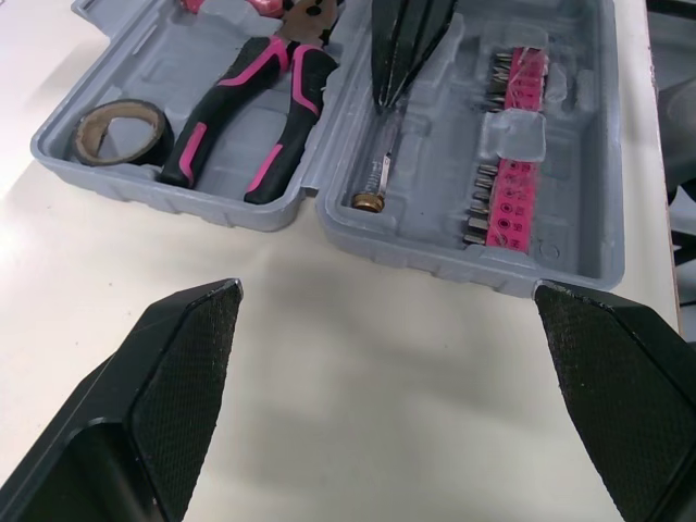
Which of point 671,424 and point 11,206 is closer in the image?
point 671,424

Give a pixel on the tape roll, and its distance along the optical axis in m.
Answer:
(159, 131), 0.196 m

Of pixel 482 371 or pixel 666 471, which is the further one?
pixel 482 371

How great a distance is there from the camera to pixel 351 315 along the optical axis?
0.167 metres

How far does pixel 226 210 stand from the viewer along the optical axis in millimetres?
173

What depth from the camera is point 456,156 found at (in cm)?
19.6

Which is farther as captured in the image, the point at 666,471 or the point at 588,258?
the point at 588,258

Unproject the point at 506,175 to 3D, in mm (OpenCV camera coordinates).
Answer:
(66, -37, 183)

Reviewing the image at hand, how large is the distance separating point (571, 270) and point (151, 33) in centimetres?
24.3

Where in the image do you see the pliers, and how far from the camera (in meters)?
(223, 114), 0.200 meters

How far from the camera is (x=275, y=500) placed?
0.137 m

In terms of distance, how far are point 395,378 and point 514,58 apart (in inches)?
6.81

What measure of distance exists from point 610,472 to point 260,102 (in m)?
0.198

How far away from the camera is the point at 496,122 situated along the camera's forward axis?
0.199 meters

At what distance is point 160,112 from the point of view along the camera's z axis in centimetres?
20.2

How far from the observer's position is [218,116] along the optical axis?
19.8cm

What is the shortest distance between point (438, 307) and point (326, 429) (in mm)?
62

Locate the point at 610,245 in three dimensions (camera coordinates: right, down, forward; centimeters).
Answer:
(10.0, -0.6, 16.4)

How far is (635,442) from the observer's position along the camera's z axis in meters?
0.067
